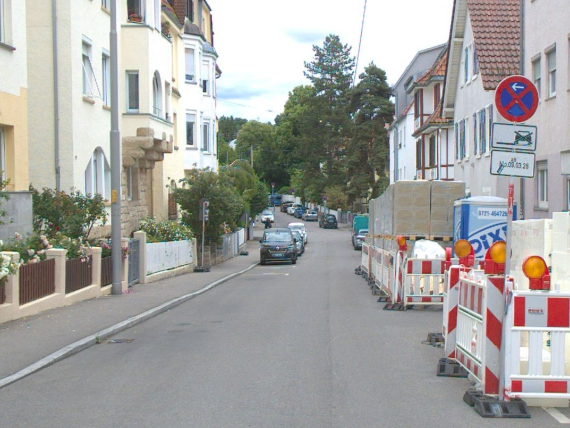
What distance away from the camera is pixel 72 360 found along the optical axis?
11487 millimetres

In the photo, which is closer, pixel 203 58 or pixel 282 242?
pixel 282 242

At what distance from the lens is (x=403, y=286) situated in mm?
17670

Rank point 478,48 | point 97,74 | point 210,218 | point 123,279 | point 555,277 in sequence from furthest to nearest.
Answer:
point 210,218 → point 478,48 → point 97,74 → point 123,279 → point 555,277

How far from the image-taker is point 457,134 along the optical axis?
3859 cm

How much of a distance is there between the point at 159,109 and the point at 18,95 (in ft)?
42.6

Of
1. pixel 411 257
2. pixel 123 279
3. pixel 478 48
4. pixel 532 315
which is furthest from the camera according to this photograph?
pixel 478 48

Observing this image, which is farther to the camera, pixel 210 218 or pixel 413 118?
pixel 413 118

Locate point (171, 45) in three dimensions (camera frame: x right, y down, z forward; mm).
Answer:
(-4653, -6612, 35852)

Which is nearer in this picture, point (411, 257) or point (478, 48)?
point (411, 257)

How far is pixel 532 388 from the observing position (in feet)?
24.5

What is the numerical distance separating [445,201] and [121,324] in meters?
8.67

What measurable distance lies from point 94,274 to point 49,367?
9.74 metres

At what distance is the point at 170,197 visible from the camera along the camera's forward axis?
4101 cm

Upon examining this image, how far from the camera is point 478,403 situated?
7.78 meters

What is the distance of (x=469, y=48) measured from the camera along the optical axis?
35724 millimetres

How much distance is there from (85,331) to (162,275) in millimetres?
14289

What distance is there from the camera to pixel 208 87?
166 ft

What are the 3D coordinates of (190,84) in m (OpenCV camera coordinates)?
(-4.88, -6.40, 45.21)

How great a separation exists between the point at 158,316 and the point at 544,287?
399 inches

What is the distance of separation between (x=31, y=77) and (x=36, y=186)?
3.01m

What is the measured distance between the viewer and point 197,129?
45472 mm

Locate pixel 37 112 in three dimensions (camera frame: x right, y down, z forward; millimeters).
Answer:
(-7260, -2827, 25713)
